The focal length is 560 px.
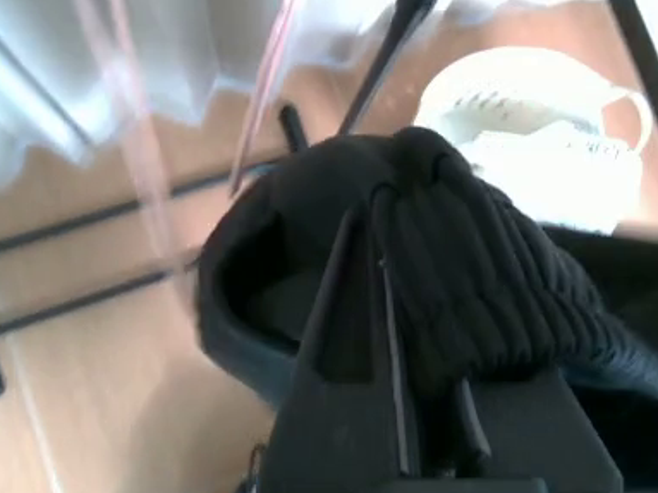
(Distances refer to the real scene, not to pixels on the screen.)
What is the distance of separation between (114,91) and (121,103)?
0.063 meters

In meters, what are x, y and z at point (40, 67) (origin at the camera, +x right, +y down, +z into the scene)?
(-0.428, -0.267, 0.852)

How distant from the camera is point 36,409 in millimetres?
1161

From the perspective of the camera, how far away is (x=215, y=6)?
985 mm

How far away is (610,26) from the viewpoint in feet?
4.966

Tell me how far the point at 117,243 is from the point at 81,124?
27.0 centimetres

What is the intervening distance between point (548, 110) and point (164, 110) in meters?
0.848

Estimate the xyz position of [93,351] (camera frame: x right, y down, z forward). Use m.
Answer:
(-0.487, 0.217, 1.195)

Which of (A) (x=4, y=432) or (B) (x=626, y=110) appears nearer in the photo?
(A) (x=4, y=432)

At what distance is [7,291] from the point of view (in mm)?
1187

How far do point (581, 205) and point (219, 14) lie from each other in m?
0.747

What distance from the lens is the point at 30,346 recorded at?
1179 millimetres

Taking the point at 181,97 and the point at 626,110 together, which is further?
the point at 626,110

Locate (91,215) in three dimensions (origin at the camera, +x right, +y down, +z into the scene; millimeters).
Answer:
(-505, -67, 1226)

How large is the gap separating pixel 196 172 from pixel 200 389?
475 millimetres

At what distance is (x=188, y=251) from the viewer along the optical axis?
124.9 centimetres

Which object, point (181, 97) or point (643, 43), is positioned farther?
point (643, 43)

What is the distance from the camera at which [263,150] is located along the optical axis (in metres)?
1.309

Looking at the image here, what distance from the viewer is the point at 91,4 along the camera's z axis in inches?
33.63

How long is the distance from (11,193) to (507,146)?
3.455 ft

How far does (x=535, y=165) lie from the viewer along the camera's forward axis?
105.7 centimetres
